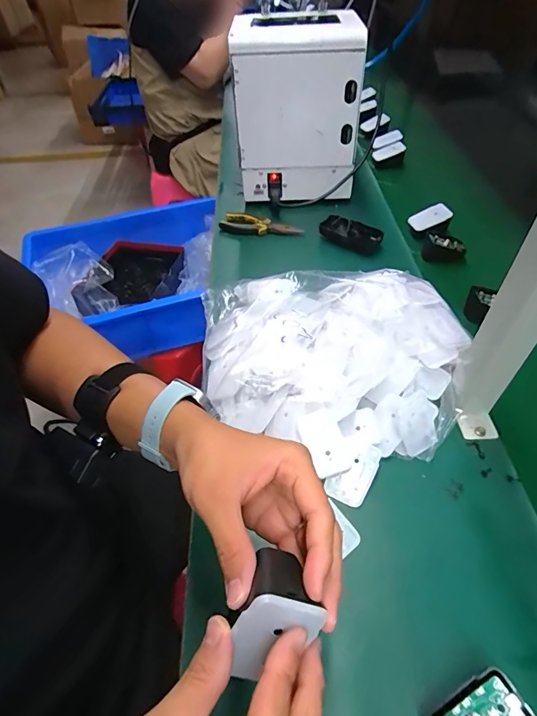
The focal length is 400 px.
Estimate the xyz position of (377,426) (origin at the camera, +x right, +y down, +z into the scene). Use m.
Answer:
(0.124, 0.078, 0.457)

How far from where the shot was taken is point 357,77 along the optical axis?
0.656 m

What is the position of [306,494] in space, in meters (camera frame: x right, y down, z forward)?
(0.023, 0.083, 0.245)

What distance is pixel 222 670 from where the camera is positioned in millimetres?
201

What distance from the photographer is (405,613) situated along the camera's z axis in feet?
1.156

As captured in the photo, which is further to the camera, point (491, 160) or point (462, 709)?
point (491, 160)

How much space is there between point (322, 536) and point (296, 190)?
28.35 inches

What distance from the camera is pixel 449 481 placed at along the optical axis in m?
0.426

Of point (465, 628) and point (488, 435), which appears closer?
point (465, 628)

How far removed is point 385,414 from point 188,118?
130.5cm

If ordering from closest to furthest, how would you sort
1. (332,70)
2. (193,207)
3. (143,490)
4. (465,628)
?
(465,628)
(143,490)
(332,70)
(193,207)

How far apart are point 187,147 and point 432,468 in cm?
134.5

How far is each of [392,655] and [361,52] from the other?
0.777 metres

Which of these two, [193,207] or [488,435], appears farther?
[193,207]

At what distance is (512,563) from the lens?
369mm

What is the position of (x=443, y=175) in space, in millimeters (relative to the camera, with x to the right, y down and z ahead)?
(431, -448, 996)

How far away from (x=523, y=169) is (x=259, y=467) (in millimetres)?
2018

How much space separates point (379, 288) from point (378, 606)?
1.207ft

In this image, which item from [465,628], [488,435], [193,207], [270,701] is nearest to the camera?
[270,701]

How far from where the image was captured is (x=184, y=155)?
4.628 ft

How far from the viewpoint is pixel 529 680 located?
0.310 metres

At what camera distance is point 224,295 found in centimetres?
62.9

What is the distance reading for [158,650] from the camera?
0.467 meters
